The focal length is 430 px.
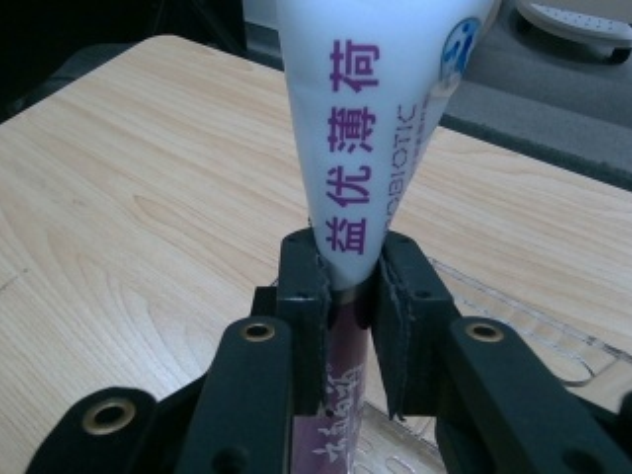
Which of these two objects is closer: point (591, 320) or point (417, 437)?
point (417, 437)

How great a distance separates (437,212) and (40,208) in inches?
10.64

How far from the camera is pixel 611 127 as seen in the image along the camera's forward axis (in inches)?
50.60

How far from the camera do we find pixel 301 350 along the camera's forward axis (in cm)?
7.8

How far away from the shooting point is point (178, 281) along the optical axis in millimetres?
253

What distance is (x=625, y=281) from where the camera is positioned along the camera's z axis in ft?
0.821

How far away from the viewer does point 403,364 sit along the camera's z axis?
77 mm

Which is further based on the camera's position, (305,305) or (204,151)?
(204,151)

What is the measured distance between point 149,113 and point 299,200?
6.50 inches

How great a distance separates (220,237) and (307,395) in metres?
0.203

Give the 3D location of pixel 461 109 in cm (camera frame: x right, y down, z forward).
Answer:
(45.5, -40.0, 135.3)

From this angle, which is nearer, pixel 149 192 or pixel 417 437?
pixel 417 437

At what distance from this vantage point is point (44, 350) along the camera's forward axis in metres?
0.226

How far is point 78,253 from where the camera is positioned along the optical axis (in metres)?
0.266

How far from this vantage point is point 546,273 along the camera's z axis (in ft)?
0.835

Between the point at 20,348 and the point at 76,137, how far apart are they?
0.183 meters

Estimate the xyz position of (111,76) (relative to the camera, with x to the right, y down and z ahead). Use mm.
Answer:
(-191, -151, 395)

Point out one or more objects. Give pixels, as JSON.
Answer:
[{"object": "white toothpaste tube", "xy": [372, 119]}]
